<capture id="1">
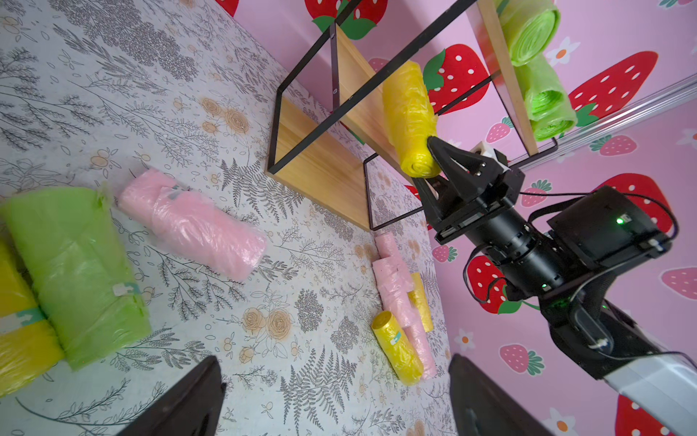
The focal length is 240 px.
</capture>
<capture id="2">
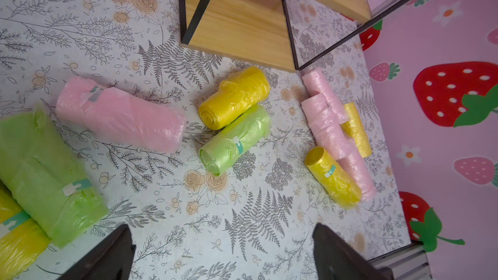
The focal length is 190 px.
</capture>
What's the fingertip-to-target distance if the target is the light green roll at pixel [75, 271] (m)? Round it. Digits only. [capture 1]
0.22
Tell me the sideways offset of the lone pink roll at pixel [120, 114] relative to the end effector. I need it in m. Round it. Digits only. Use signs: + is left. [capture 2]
+0.12
